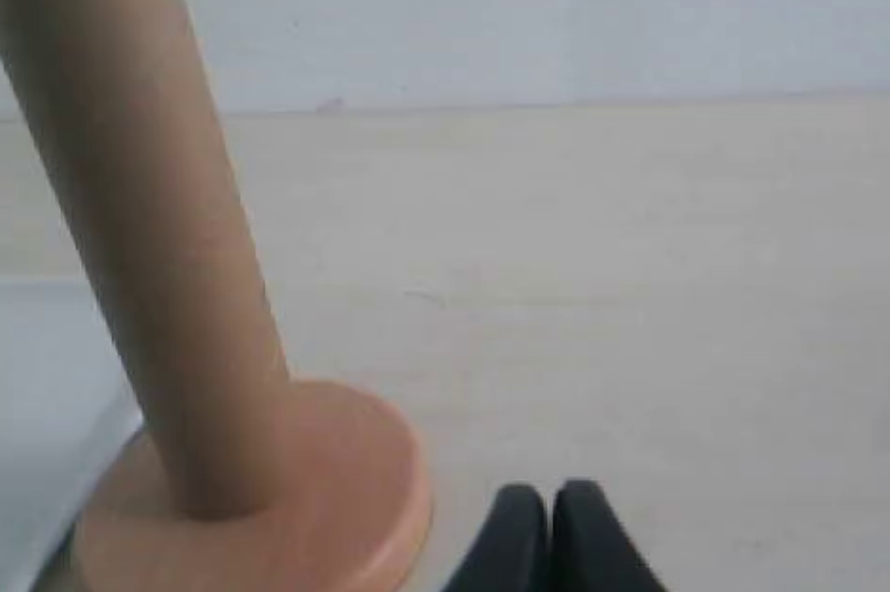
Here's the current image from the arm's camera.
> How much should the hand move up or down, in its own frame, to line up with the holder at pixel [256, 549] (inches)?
For the arm to point straight at the holder at pixel [256, 549], its up/down shift in the end effector's frame is 4.7 in down.
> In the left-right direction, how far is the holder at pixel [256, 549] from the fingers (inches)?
For the holder at pixel [256, 549]: 3.9 in to the left.
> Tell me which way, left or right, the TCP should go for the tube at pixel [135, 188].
Left, as far as I can tell.
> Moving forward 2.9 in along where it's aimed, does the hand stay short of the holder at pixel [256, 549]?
yes
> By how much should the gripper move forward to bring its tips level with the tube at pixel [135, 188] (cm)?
Something like 15.4 cm.
